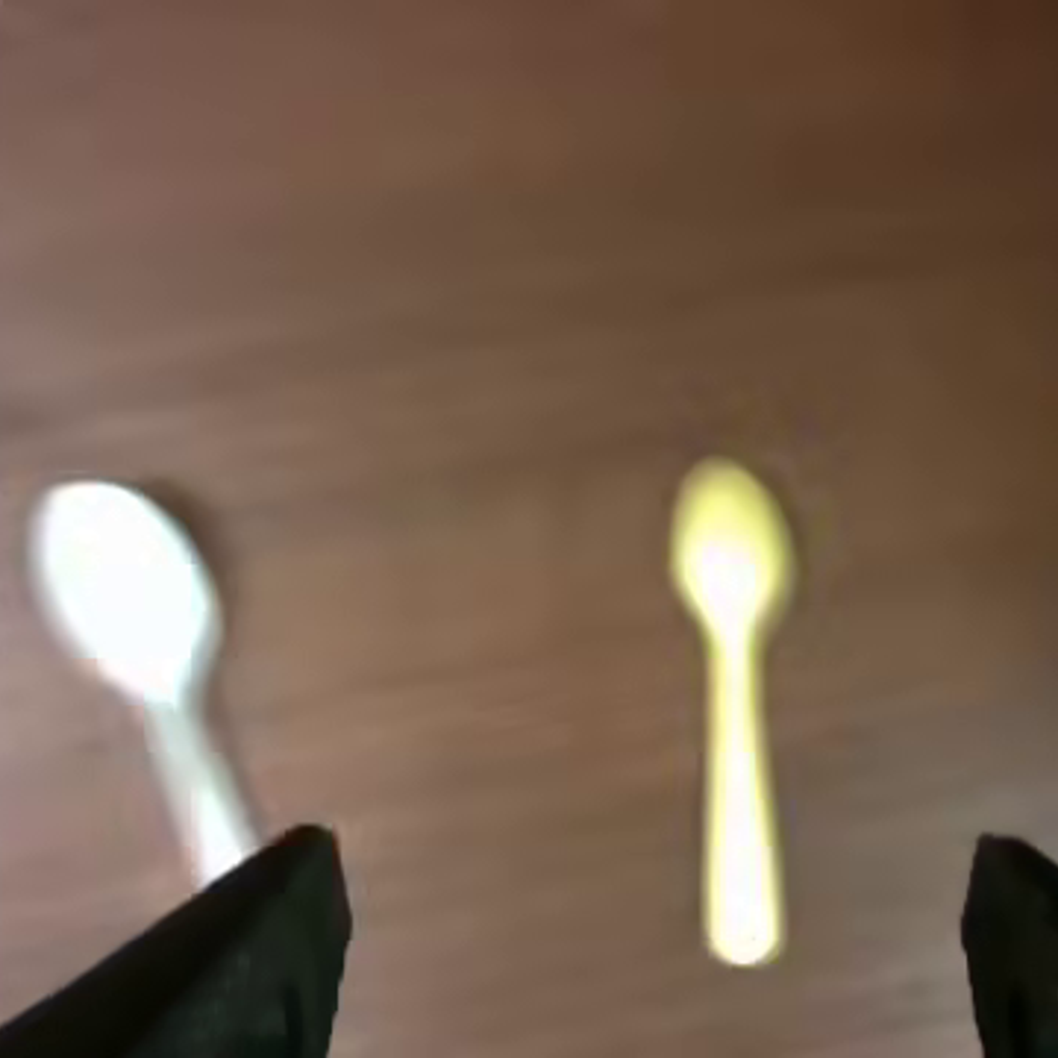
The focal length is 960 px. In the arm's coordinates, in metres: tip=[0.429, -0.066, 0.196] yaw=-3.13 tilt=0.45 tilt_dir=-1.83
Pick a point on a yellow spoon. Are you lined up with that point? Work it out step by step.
Yellow spoon: at (736, 571)
Spot straight below the gripper: (571, 639)
Offset right in the picture ≈ 0.051 m
Offset up in the picture ≈ 0.021 m
Picture right, in the arm's axes = (cos(yaw), sin(yaw)) = (cos(-3.13), sin(-3.13)) = (-1.000, -0.012)
Picture up, in the arm's axes = (-sin(yaw), cos(yaw)) = (0.012, -1.000)
Move = offset right · picture right + offset up · picture up = 0.051 · (-1.000, -0.012) + 0.021 · (0.012, -1.000) = (-0.051, -0.022) m
New position = tip + move = (0.429, -0.066) + (-0.051, -0.022) = (0.378, -0.088) m
Distance to move = √((-0.051)² + (-0.022)²) = 0.056 m
Lined up (within 0.02 m)? 0.056 ≥ 0.02, so no
